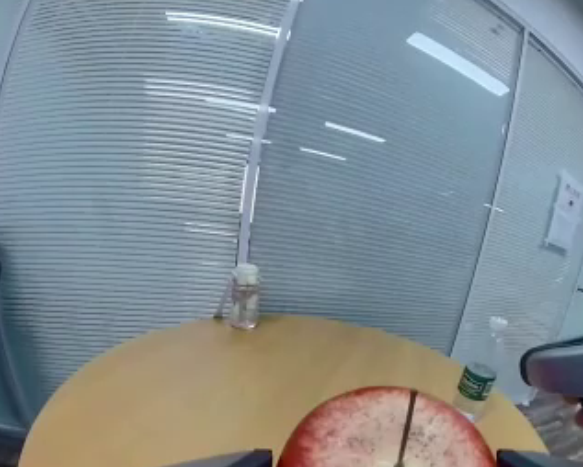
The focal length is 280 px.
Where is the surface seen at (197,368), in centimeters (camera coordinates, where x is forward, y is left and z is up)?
(54.9, 20.9, -26.4)

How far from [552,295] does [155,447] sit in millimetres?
2147

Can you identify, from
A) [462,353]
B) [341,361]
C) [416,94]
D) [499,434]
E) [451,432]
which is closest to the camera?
[451,432]

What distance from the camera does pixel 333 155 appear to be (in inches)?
41.24

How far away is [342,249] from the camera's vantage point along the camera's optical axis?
107.0 centimetres

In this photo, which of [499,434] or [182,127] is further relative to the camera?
[182,127]

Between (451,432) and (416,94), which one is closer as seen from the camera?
(451,432)

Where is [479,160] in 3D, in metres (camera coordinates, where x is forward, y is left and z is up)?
(1.135, -0.826, 0.395)

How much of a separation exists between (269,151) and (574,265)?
2.060 metres

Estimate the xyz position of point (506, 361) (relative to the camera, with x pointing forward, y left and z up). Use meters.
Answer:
(1.257, -1.335, -0.750)

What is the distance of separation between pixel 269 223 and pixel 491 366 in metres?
0.834

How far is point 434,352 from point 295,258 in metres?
0.595

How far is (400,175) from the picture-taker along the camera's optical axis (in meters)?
1.087

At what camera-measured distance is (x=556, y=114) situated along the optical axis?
1199mm

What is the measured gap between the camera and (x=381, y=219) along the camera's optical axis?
108.6 centimetres

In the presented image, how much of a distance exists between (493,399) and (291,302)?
2.543 ft

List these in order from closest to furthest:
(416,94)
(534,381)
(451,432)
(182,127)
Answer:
1. (451,432)
2. (534,381)
3. (182,127)
4. (416,94)

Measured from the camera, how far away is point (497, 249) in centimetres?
118.0

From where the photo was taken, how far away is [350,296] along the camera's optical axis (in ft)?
3.549

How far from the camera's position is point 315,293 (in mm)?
1063

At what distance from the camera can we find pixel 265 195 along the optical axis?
3.362 ft

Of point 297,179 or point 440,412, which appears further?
point 297,179

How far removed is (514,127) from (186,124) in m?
1.440
